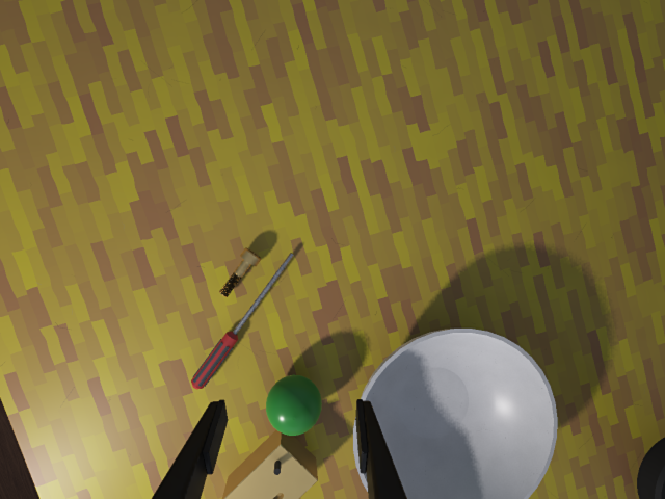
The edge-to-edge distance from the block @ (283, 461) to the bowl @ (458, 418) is 1.5in.
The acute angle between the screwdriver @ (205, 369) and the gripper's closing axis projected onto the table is 54°.
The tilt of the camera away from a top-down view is 7°.
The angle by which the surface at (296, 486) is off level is 0°.
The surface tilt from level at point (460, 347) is 43°.
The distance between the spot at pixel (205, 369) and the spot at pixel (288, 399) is 2.8in.
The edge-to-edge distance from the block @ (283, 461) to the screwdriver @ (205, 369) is 2.7in.
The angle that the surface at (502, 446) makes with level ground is 52°.
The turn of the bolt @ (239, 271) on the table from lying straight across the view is 54°.
